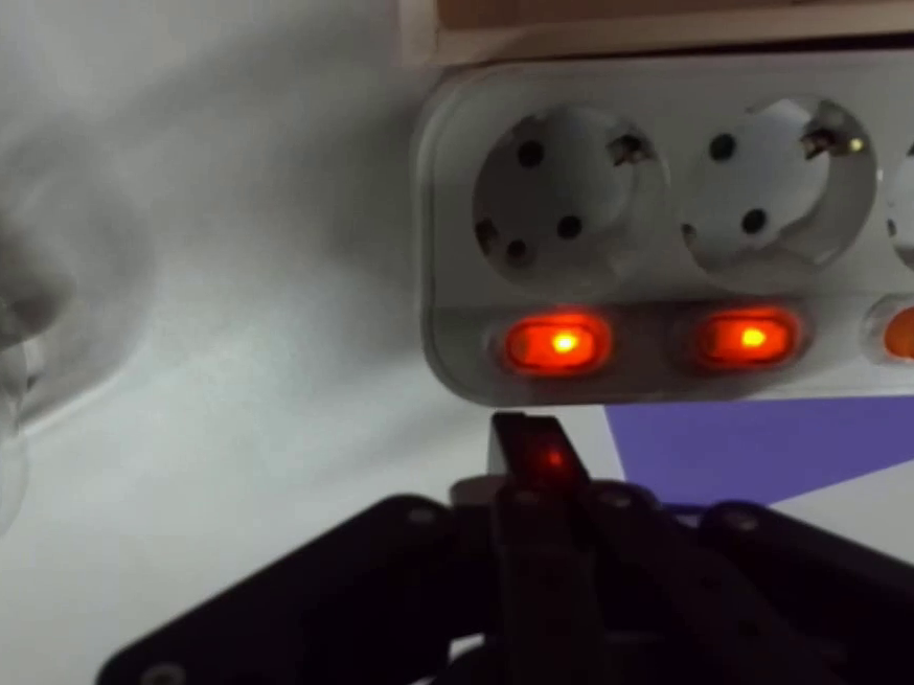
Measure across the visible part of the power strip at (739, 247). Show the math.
Physical span: about 7.2 cm
Edges: (733, 55), (744, 398)
Span in the image = sqrt((744 - 733)^2 + (398 - 55)^2) = 343 px
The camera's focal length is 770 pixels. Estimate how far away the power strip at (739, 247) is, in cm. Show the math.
Distance from the camera = focal length * physical span / span in the image = 770 * 7.2 / 343 = 16.2 cm
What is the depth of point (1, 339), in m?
0.201
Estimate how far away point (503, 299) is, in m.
0.162
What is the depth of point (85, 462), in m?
0.223
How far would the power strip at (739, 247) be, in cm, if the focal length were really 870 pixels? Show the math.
Distance from the camera = focal length * physical span / span in the image = 870 * 7.2 / 343 = 18.3 cm
